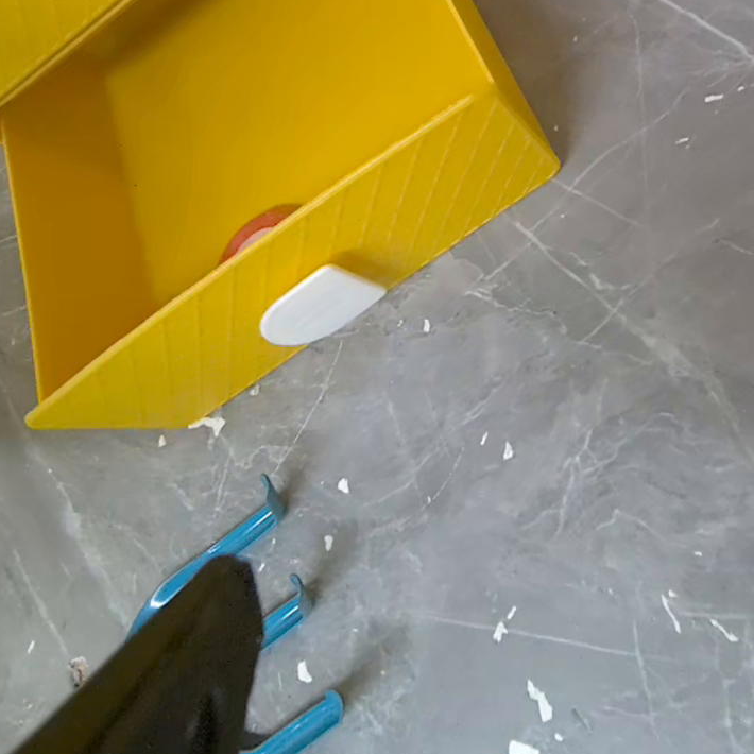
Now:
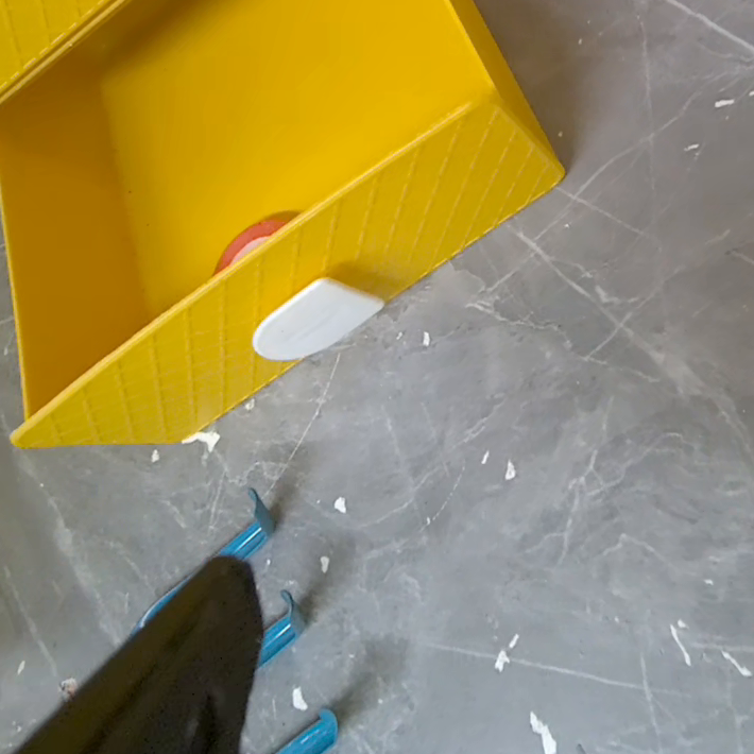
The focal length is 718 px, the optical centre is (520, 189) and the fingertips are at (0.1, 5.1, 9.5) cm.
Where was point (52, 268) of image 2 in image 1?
[63, 257]
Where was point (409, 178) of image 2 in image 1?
[411, 169]
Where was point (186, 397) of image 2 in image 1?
[194, 382]
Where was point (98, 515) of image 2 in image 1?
[106, 499]
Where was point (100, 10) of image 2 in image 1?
[110, 7]
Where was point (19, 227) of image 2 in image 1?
[30, 218]
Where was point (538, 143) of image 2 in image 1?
[535, 136]
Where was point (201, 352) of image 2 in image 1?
[209, 337]
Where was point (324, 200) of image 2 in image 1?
[328, 190]
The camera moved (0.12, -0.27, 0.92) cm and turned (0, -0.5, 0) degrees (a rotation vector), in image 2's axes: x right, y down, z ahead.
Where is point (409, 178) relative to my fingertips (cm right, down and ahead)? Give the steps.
In image 1: (411, 169)
Lens distortion: small
Without the rotation = (411, 169) rotated by (0, 0.5, 0) degrees = (417, 169)
Shift in y = 169 - 178 = -9 px, too small to triangulate
Estimated depth ≈ 20.8 cm
Right of the camera = (x - centre x) × depth / focal length = (409 - 520) × 20.8 / 718 = -3.2 cm
Down from the camera = (y - centre y) × depth / focal length = (178 - 189) × 20.8 / 718 = -0.3 cm
From the fingertips = (right, down, depth) - fingertips = (-3.2, -0.3, 20.8) - (0.1, 5.1, 9.5) = (-3.3, -5.4, 11.3) cm
Between the fingers? no
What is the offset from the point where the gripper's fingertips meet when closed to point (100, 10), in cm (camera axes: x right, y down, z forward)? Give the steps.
In image 1: (110, 7)
Lens distortion: small
Without the rotation = (110, 7) rotated by (0, 0.5, 0) degrees = (118, 8)
Shift in x = 118 - 100 = 18 px
Pixels from centre = 118 - 520 = -402 px
Depth = (focal length × move right - pixels from centre × move ahead) / shift = (718 × 0.12 - (-402) × 0.92) / 18 = (86.16 - (-369.84)) / 18 = 456 / 18 = 25.3 cm
Right of the camera ≈ -14.9 cm
Down from the camera ≈ -5.9 cm
From the fingertips = (right, down, depth) - fingertips = (-14.9, -5.9, 25.3) - (0.1, 5.1, 9.5) = (-15.0, -11.0, 15.8) cm
Between the fingers? no
